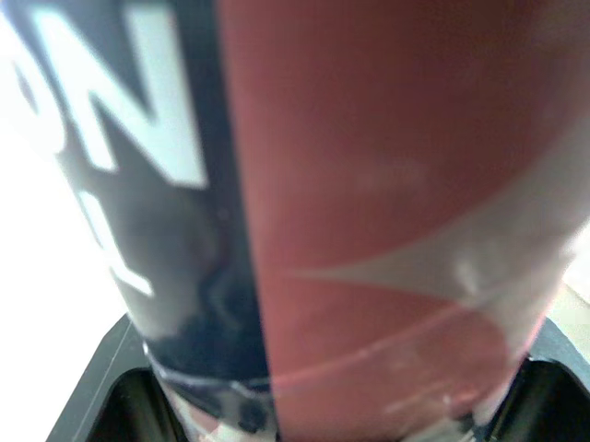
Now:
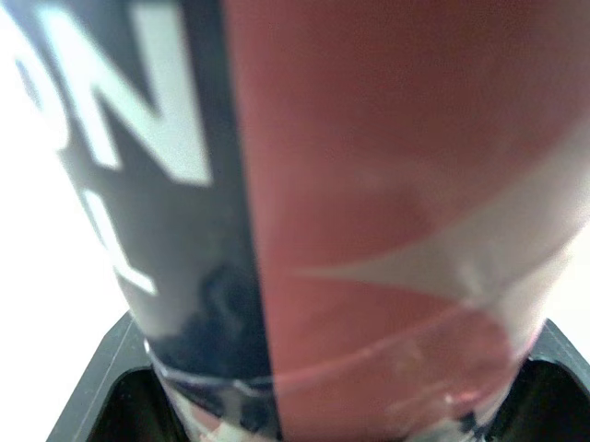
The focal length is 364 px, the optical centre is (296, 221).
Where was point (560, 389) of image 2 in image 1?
on the gripper
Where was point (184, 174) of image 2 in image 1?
moved
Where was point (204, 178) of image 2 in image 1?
moved
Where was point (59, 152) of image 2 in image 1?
on the gripper
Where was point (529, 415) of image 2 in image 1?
on the gripper
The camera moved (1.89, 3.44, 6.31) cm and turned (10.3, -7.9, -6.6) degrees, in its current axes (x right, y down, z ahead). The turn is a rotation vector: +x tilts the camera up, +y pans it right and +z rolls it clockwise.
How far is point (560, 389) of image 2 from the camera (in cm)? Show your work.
Same point in image 1: it moves with the camera, so can't triangulate
Estimated depth ≈ 6.0 cm
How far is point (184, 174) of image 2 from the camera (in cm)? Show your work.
Same point in image 1: it moved, so can't triangulate
Estimated depth ≈ 4.0 cm
